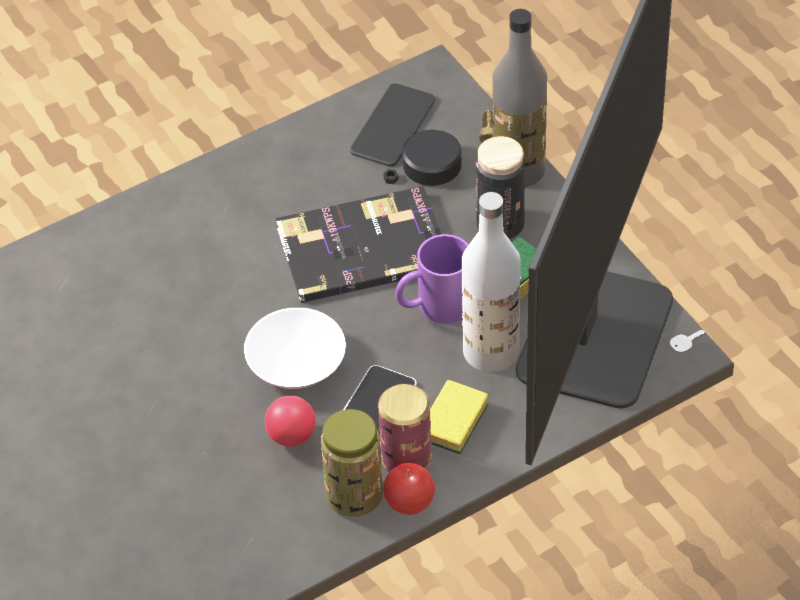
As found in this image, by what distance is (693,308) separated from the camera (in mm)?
4509

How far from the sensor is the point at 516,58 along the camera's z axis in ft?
11.226

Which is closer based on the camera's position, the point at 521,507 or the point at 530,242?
the point at 530,242

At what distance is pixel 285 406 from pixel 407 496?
208mm

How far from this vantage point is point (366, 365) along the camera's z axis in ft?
11.125

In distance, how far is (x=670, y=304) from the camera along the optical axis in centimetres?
343.2

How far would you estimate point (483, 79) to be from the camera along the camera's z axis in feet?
16.051

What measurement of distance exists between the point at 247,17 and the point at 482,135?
149.2cm

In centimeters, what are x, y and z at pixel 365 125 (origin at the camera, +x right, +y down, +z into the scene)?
(-5.0, -25.4, 366.5)

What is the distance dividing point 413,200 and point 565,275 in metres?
0.549

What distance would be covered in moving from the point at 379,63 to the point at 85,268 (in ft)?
5.010

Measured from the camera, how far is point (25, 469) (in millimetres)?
3296

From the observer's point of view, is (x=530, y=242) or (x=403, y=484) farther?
(x=530, y=242)

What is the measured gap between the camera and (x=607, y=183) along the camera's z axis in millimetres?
3182

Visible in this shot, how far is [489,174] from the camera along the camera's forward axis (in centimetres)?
342.5

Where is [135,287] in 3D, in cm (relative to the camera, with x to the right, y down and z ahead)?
(-36.7, -1.7, 349.1)
